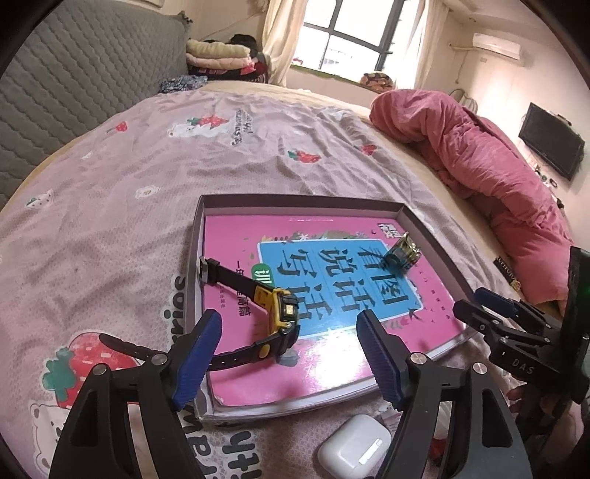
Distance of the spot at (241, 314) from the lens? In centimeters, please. 18.2
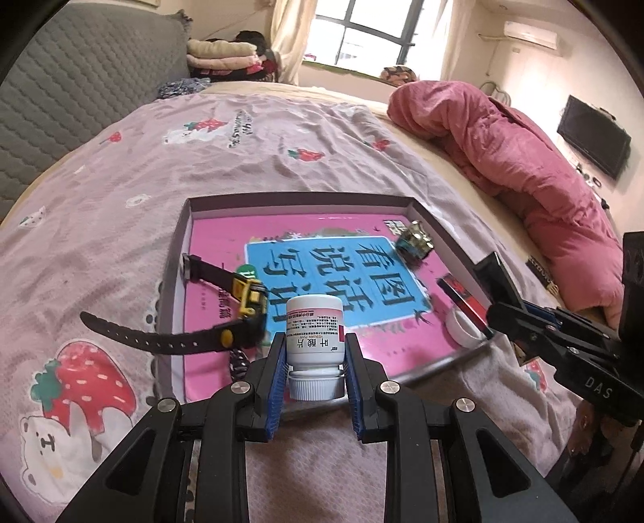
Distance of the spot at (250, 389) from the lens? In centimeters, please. 7.7
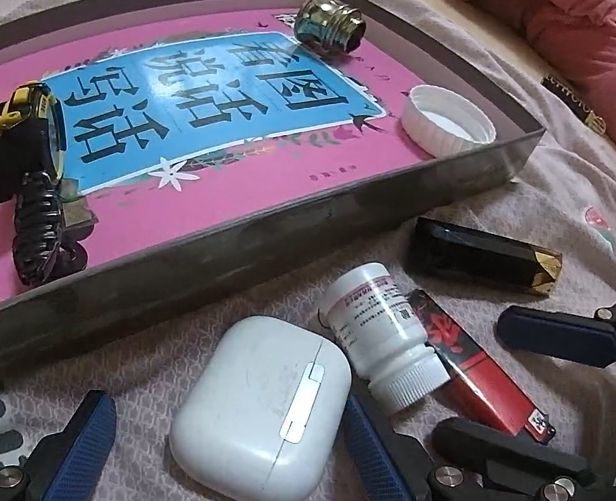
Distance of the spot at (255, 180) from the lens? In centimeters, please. 15.1
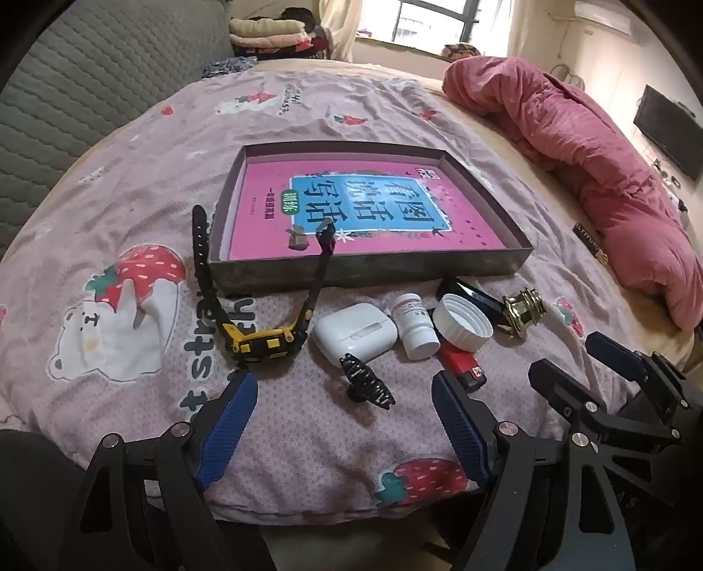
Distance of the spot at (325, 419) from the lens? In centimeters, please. 16.2
